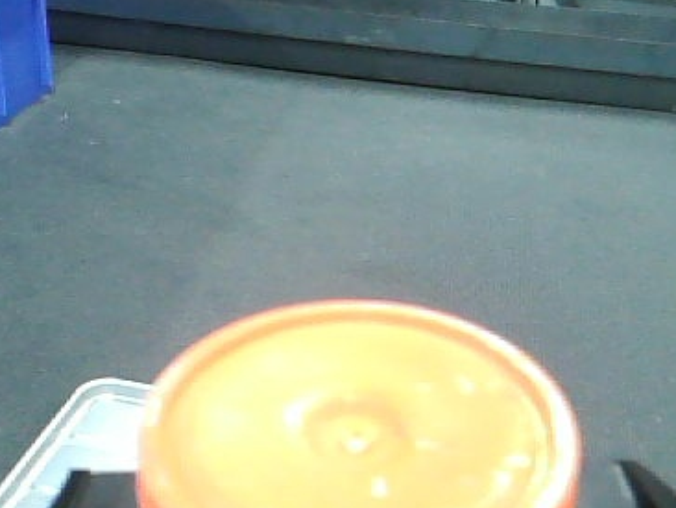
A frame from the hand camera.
> Note to self: check how much farther the surface at (507,106) is from the camera than the surface at (379,368).
(a) 22.8 in
(b) 38.0 in
(c) 13.7 in
(b)
> Is the close orange capacitor at (359,495) nearer the camera than the surface at (434,276), or is it the reverse?
(a) the close orange capacitor at (359,495)
(b) the surface at (434,276)
(a)
> Determine whether the surface at (362,150) is located at a distance greater than 27 in from the camera.
(a) No
(b) Yes
(b)
> In terms of distance from the camera, does the surface at (318,39) exceed the surface at (178,368)?
(a) No
(b) Yes
(b)
> Depth reading at the surface at (193,285)?
(a) 10.4 in
(b) 27.3 in
(c) 44.1 in
(d) 16.8 in
(b)
> Roughly how far is the close orange capacitor at (359,495) from the surface at (178,368) in the actual scene?
(a) 0.2 in
(b) 0.5 in
(c) 1.0 in
(c)
> The surface at (434,276) to the surface at (379,368), how far?
(a) 51.4 in
(b) 107.2 in
(c) 24.7 in
(c)
